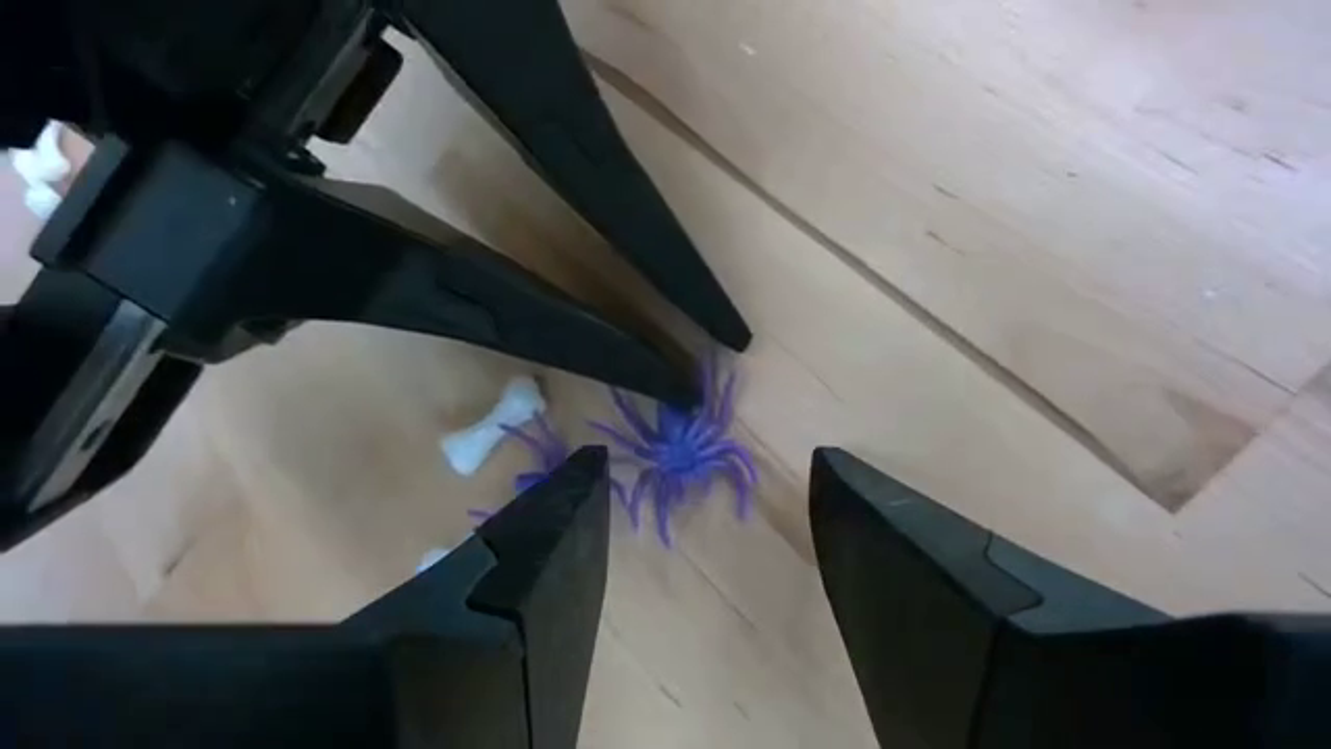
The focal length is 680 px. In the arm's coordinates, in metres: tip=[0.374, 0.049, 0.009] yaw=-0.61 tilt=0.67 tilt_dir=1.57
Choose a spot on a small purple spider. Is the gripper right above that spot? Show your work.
Small purple spider: pixel (676, 450)
Spot straight below the gripper: (750, 485)
Error right in the image ≈ -0.014 m
Error up in the image ≈ 0.006 m
Image right, in the arm's axes = (cos(yaw), sin(yaw)) = (cos(-0.61), sin(-0.61)) = (0.820, -0.573)
Image up, in the arm's axes = (-sin(yaw), cos(yaw)) = (0.573, 0.820)
Move = error right × image right + error up × image up = -0.014 × (0.820, -0.573) + 0.006 × (0.573, 0.820) = (-0.008, 0.013) m
Goal = tip + move = (0.374, 0.049) + (-0.008, 0.013) = (0.366, 0.062) m
Distance to move = √((-0.008)² + 0.013²) = 0.015 m
Lined up (within 0.02 m)? 0.015 < 0.02, so yes
